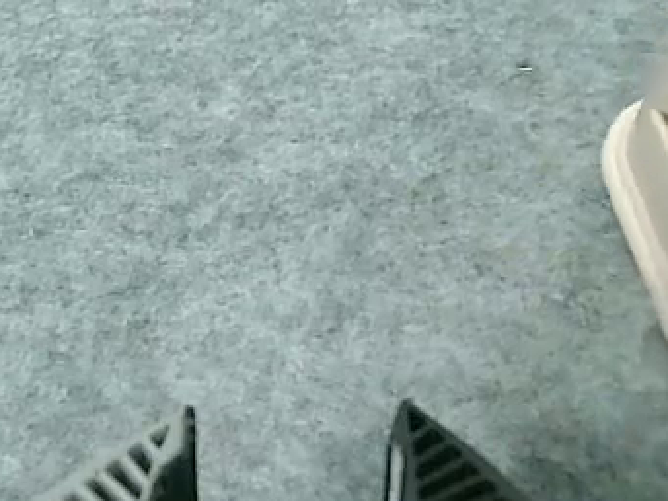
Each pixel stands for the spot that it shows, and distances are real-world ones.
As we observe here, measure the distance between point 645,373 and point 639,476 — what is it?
21 millimetres

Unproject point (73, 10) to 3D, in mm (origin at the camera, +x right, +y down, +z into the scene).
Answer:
(-70, -64, 234)

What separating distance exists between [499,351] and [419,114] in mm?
60

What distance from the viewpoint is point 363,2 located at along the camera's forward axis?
0.23 meters

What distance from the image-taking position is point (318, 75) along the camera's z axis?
219 millimetres

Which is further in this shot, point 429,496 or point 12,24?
point 12,24

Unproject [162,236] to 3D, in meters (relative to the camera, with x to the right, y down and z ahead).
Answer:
(-0.040, -0.003, 0.204)

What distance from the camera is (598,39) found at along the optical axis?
0.22 meters

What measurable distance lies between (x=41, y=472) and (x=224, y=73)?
0.10 meters

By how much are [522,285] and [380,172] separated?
41mm

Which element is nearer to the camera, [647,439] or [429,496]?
[429,496]

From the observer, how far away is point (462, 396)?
0.18 metres

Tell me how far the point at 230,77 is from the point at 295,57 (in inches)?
0.66

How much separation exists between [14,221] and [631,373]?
0.459 ft

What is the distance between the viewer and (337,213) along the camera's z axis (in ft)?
0.67

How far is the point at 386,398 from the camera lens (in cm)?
18.5

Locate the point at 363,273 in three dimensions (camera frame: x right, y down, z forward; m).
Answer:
(0.006, 0.005, 0.197)

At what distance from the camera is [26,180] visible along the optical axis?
0.688ft

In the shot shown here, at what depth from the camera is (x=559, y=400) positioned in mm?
183

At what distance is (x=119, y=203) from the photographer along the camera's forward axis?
20.7 cm

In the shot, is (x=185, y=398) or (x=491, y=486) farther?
(x=185, y=398)
